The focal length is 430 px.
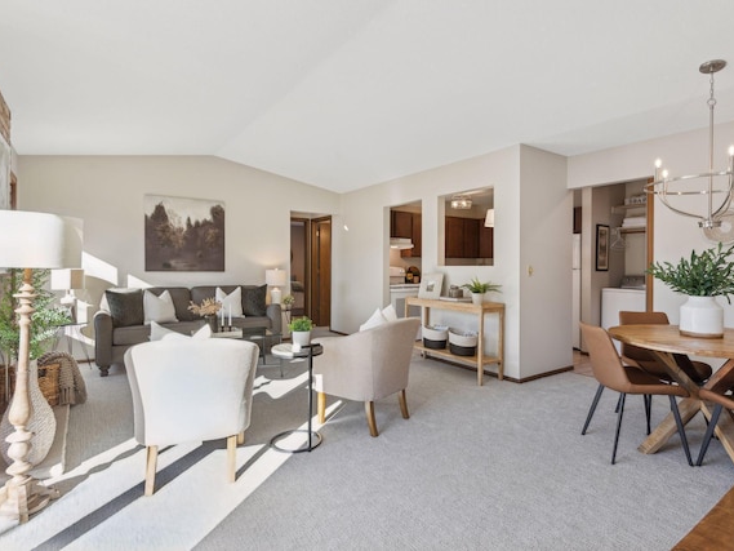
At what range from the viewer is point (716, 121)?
12.0 feet

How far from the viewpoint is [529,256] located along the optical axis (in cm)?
459

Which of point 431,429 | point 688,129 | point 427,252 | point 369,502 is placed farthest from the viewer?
point 427,252

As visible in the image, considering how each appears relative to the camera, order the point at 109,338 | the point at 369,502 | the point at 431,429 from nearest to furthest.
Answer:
the point at 369,502 → the point at 431,429 → the point at 109,338

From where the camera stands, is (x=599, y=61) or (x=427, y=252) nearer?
(x=599, y=61)

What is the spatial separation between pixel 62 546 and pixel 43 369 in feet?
6.72

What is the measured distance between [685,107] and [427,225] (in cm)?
299

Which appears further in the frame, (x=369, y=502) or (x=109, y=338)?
(x=109, y=338)

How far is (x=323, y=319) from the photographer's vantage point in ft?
26.8

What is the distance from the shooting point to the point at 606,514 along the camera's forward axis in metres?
2.08

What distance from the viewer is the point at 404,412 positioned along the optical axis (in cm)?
339

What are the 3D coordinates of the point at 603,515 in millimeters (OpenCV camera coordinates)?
(1165, 1183, 2070)

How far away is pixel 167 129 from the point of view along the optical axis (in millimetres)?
4787

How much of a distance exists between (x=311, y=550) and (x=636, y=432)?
255cm

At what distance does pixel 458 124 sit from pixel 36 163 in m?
5.05

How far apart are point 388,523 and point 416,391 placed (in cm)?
214

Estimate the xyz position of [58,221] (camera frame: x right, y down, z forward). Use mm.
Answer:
(-1484, -261, 2104)

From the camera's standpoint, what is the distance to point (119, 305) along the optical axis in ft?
16.5

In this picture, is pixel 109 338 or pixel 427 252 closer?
pixel 109 338

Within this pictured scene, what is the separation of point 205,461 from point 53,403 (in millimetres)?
1788

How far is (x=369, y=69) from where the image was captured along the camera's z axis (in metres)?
3.50

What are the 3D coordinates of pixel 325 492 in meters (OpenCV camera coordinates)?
(-0.22, 1.17, 2.31)

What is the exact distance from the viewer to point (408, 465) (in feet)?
8.58
